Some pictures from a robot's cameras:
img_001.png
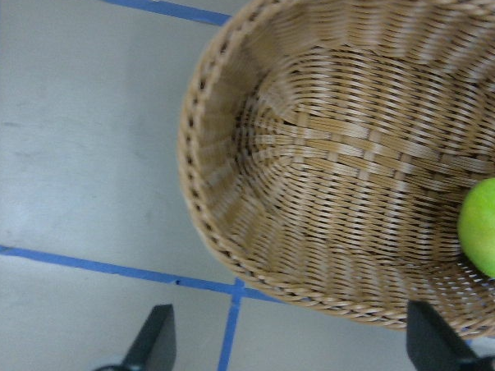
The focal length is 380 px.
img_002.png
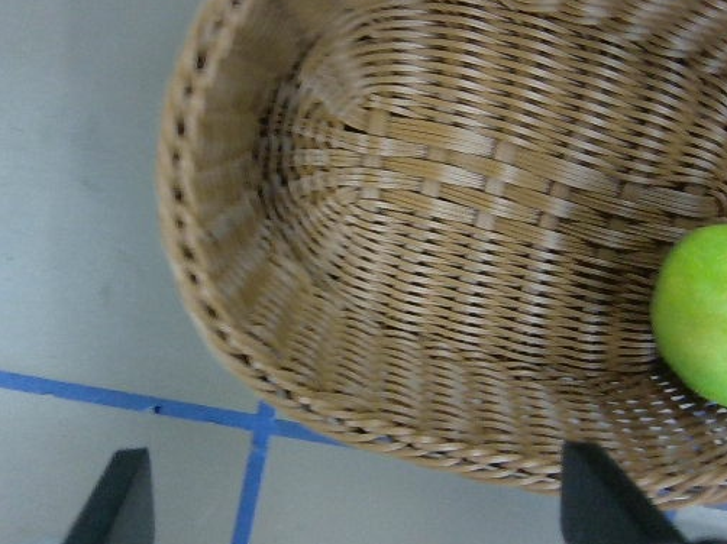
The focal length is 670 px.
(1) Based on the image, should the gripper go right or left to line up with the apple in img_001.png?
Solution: right
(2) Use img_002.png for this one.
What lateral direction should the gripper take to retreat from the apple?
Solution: left
